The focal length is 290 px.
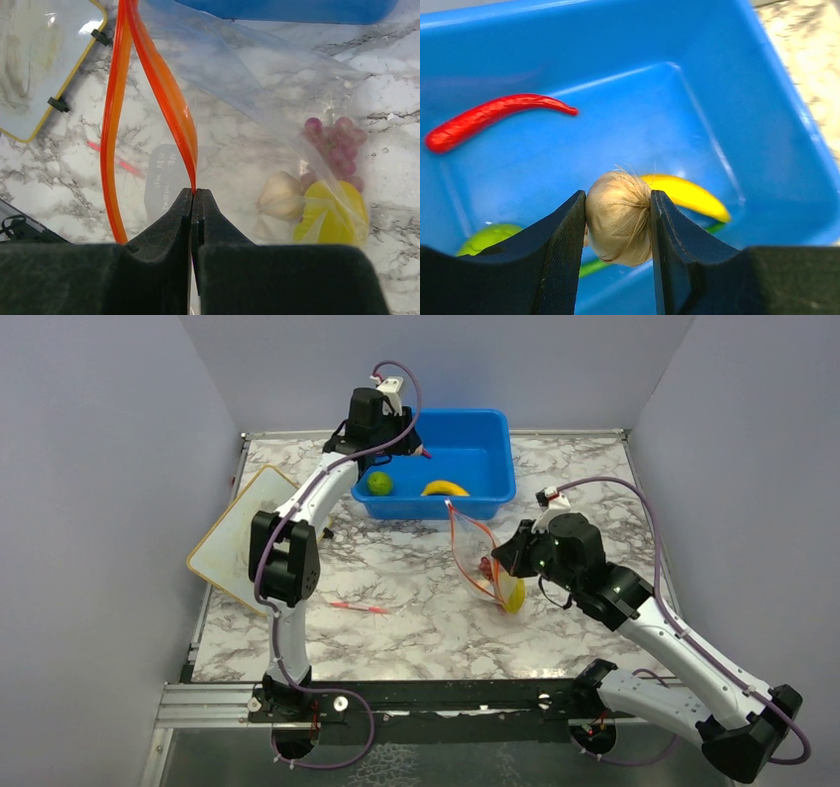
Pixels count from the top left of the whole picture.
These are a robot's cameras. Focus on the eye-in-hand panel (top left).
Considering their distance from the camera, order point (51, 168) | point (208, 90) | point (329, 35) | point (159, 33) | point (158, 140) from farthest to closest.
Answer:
point (51, 168) → point (159, 33) → point (158, 140) → point (208, 90) → point (329, 35)

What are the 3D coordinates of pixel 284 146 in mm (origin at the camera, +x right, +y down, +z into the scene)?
(93, -14, 351)

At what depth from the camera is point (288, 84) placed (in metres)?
0.359

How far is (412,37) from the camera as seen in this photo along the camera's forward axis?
30.6 cm

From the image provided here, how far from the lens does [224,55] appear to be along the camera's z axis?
0.407 m

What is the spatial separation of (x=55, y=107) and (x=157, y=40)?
0.749 ft

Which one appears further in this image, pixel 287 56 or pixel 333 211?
pixel 287 56

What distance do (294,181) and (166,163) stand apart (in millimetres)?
187

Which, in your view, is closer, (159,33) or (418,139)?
(418,139)

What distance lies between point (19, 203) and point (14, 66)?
26.9 centimetres

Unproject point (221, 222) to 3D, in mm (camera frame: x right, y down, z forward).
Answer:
(4, 22, 96)

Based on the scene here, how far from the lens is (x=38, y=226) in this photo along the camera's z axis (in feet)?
1.746

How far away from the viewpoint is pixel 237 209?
1.205ft

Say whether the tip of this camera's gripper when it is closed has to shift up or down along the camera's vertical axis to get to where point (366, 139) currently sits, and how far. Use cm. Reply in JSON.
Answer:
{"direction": "up", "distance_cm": 3.9}

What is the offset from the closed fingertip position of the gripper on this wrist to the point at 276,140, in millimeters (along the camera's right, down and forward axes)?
(90, -41, 208)

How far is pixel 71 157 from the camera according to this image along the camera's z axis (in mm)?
522

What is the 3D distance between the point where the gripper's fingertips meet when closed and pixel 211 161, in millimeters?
245

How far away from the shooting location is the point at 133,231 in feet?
1.431

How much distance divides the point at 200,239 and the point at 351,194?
24.3 centimetres

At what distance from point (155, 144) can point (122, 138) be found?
0.068 meters

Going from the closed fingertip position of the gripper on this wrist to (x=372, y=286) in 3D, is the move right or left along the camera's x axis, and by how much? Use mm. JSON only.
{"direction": "right", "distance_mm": 25}

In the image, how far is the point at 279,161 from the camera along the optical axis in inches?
13.86

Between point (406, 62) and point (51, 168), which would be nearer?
point (406, 62)

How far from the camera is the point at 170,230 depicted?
0.291 feet

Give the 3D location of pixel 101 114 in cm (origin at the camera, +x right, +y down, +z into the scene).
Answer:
(-19.2, -7.5, 50.1)

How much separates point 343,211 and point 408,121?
0.403 ft

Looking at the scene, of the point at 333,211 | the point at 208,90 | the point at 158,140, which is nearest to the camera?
the point at 333,211
